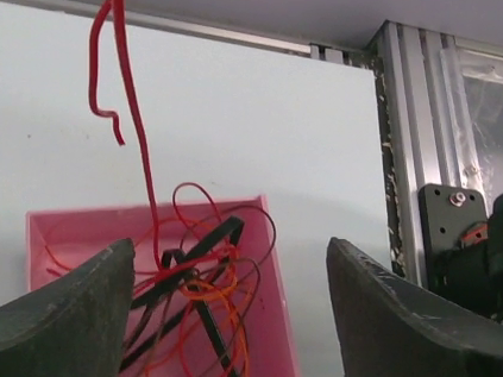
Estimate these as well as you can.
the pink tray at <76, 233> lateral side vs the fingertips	left
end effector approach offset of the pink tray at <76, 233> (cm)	11.8
